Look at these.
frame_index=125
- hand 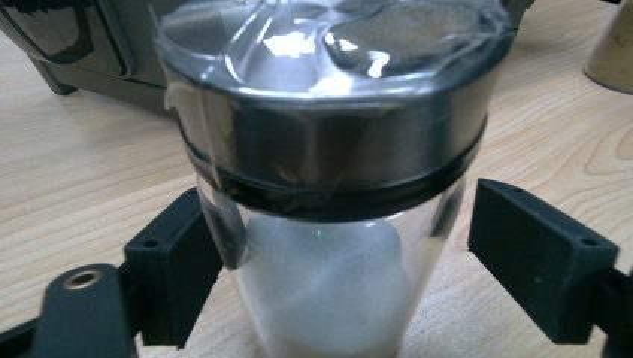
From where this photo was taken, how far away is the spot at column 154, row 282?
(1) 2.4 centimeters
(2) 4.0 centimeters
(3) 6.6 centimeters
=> 3
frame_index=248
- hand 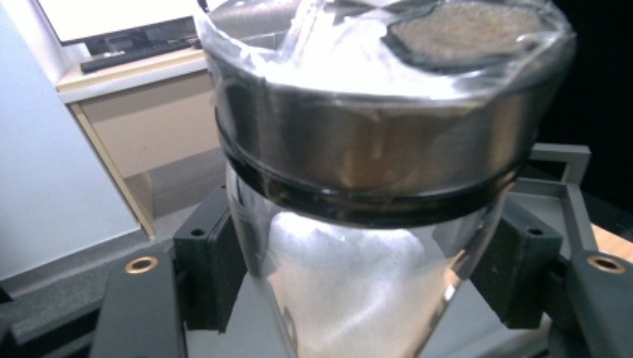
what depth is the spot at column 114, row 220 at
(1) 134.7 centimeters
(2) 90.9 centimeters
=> 1
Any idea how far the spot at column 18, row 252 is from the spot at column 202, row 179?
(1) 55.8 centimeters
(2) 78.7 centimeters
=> 2
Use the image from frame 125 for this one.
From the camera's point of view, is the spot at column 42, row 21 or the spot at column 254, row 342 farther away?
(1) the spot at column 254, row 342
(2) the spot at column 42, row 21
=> 2
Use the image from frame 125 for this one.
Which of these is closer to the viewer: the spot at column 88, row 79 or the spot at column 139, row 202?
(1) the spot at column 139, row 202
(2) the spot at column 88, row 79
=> 1
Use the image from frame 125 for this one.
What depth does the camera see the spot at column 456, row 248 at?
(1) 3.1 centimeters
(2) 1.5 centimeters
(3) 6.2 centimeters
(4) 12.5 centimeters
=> 4
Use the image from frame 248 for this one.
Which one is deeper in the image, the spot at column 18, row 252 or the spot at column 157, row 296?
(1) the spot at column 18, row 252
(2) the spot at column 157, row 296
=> 1
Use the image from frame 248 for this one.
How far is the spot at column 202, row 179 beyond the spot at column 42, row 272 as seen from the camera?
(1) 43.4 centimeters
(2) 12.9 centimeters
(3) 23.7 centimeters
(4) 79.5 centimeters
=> 1
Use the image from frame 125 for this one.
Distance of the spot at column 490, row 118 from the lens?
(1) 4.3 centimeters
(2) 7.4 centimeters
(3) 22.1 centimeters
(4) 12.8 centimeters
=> 3
